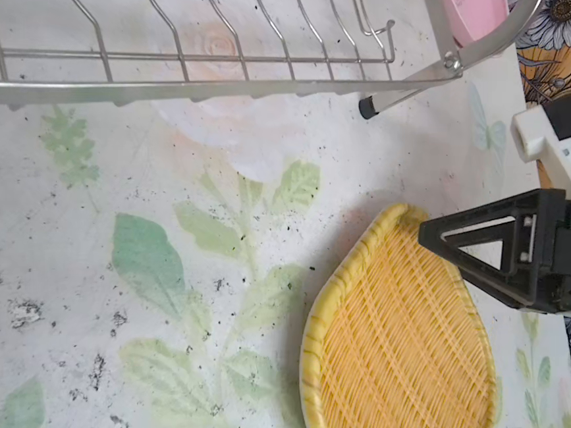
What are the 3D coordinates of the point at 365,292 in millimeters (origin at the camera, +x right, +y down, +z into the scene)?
(54, 49, 303)

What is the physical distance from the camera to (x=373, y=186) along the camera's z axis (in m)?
0.35

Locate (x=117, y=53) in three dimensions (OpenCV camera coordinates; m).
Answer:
(-0.083, -0.074, 0.219)

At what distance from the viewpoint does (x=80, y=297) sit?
18.8 cm

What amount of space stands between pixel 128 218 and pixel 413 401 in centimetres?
23.9

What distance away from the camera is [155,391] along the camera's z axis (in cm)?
20.4

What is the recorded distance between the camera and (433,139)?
0.44 m

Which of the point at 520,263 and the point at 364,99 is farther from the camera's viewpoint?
the point at 364,99

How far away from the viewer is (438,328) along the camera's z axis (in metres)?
0.36

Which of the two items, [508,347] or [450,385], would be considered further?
[508,347]

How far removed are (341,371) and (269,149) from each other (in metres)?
0.14

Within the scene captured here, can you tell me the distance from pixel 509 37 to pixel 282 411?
0.25 meters

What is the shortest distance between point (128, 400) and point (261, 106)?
0.17 metres

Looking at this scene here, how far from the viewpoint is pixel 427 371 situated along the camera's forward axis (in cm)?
34.2

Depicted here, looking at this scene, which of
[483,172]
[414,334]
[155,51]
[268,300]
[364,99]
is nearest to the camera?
[155,51]

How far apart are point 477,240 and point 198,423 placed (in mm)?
231

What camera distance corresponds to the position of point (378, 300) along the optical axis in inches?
12.35

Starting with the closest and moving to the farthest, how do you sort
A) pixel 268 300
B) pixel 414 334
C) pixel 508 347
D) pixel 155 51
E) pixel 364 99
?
pixel 155 51 < pixel 268 300 < pixel 414 334 < pixel 364 99 < pixel 508 347

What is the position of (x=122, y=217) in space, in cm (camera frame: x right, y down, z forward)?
(-7.6, 0.1, 20.7)

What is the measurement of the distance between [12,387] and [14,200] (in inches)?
2.64

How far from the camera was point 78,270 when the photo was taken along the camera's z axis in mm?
190

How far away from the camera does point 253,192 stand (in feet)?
0.87

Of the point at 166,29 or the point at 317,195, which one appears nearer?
the point at 166,29
